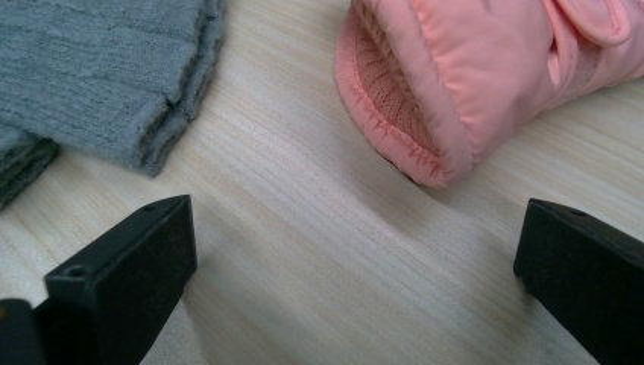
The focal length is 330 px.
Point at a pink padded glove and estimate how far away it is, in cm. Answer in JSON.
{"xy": [454, 67], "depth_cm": 7.8}
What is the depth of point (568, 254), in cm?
7.1
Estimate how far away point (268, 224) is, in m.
0.103
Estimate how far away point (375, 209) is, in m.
0.105
